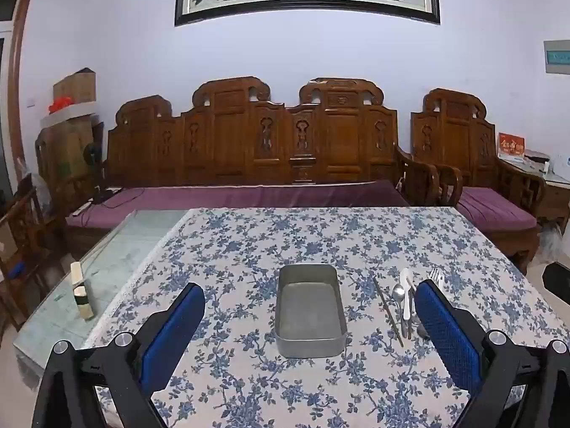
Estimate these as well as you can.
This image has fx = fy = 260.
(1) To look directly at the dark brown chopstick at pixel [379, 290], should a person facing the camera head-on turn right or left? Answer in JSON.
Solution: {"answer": "left"}
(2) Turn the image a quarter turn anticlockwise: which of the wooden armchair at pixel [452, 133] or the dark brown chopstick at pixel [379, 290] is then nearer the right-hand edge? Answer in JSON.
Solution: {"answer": "the dark brown chopstick"}
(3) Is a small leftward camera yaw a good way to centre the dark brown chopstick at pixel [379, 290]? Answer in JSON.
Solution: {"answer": "no"}
